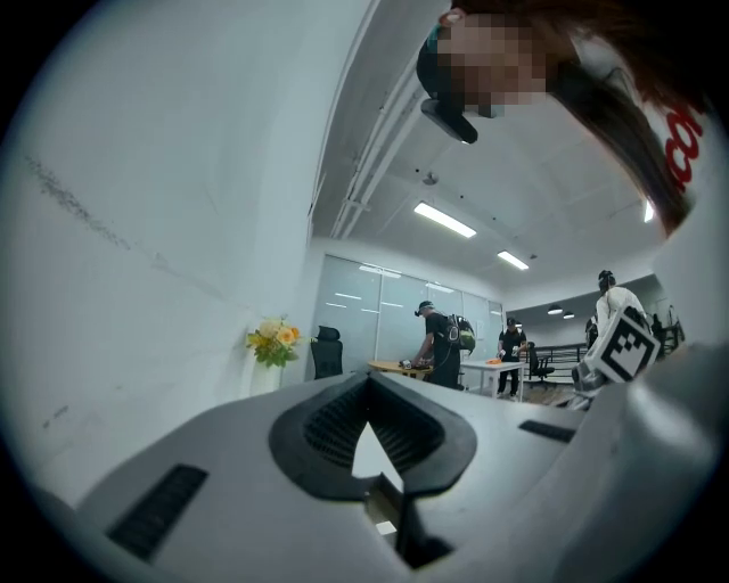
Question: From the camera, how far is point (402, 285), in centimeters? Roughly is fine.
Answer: about 309 centimeters

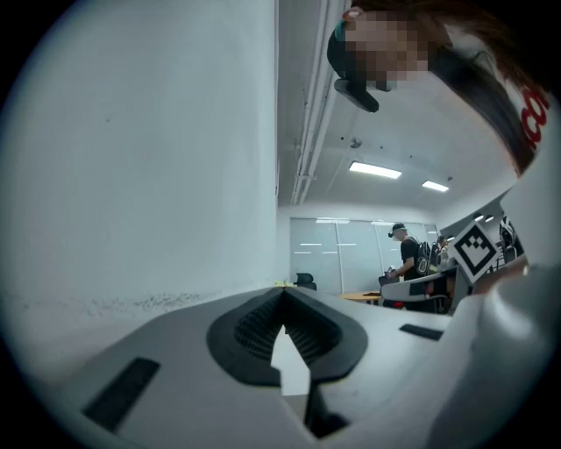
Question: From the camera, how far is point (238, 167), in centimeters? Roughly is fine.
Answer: about 20 centimeters

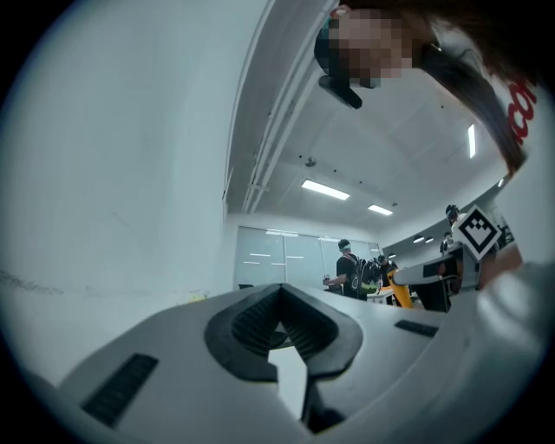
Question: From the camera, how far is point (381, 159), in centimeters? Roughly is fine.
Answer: about 259 centimeters

